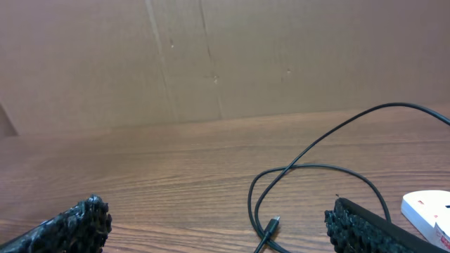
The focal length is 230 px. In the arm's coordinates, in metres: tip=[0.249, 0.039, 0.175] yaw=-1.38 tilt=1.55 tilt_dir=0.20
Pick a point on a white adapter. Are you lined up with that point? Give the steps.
White adapter: pixel (425, 204)
Spot straight below the gripper: below the picture
Offset right in the picture ≈ 0.213 m
Offset up in the picture ≈ 0.132 m
Picture right, in the arm's axes = (cos(yaw), sin(yaw)) = (cos(-1.38), sin(-1.38)) = (0.190, -0.982)
Picture up, in the arm's axes = (-sin(yaw), cos(yaw)) = (0.982, 0.190)
Move = offset right · picture right + offset up · picture up = 0.213 · (0.190, -0.982) + 0.132 · (0.982, 0.190) = (0.170, -0.184) m
Goal = tip + move = (0.249, 0.039) + (0.170, -0.184) = (0.419, -0.145) m
Length of the move = √(0.170² + (-0.184)²) = 0.251 m
Lined up (within 0.02 m)? 0.251 ≥ 0.02, so no
